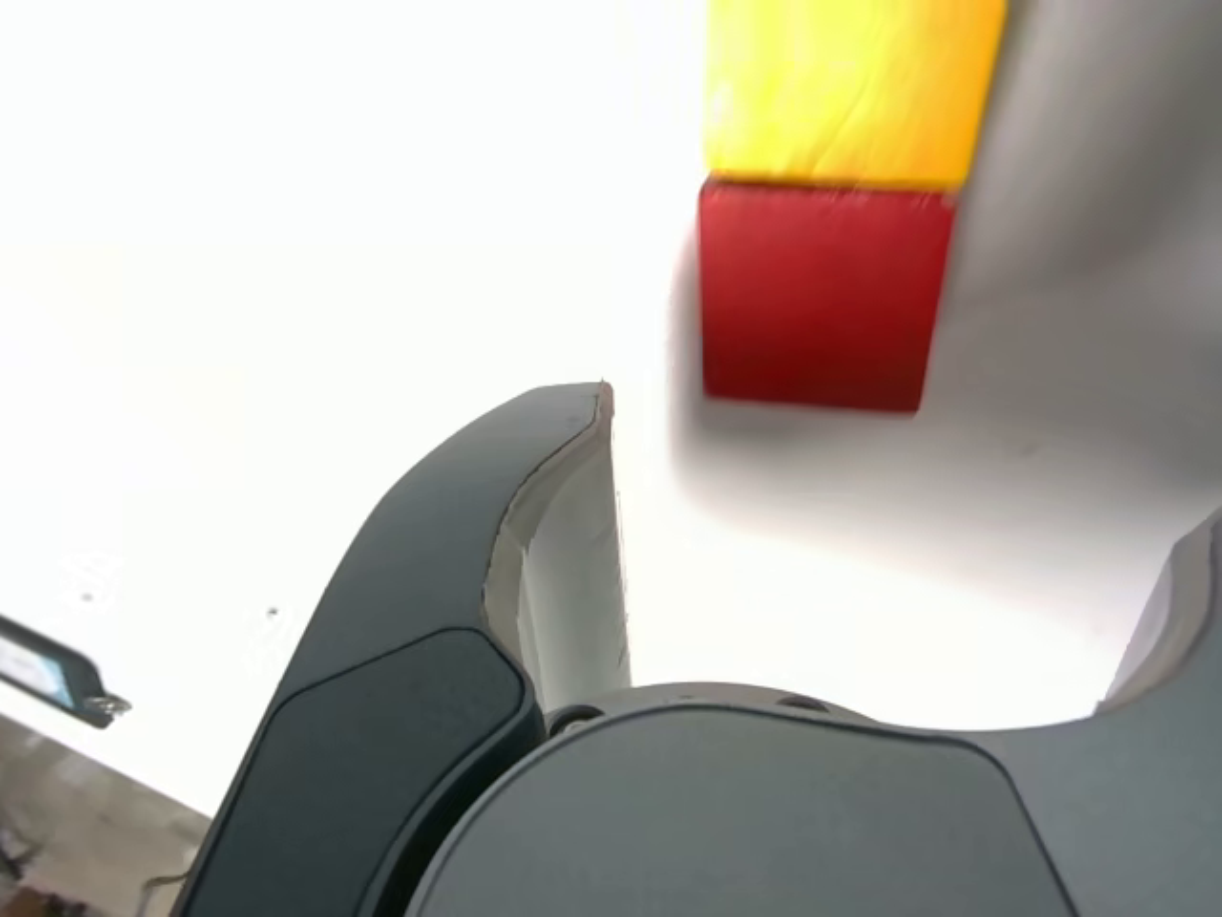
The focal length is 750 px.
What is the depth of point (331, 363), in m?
0.225
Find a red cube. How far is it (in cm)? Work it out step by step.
Position in the image: (821, 277)
Endpoints: (701, 289), (936, 303)
Size in the image = sqrt((936 - 701)**2 + (303 - 289)**2) = 235 px
True size ~ 3.8 cm
Depth = focal length * true size / size in the image = 750 * 3.8 / 235 = 12.1 cm
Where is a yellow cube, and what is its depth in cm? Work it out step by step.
Position in the image: (825, 90)
Endpoints: (707, 94), (986, 94)
Size in the image = 986 - 707 = 279 px
True size ~ 3.9 cm
Depth = focal length * true size / size in the image = 750 * 3.9 / 279 = 10.5 cm
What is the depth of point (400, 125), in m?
0.175
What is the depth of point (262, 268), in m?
0.213
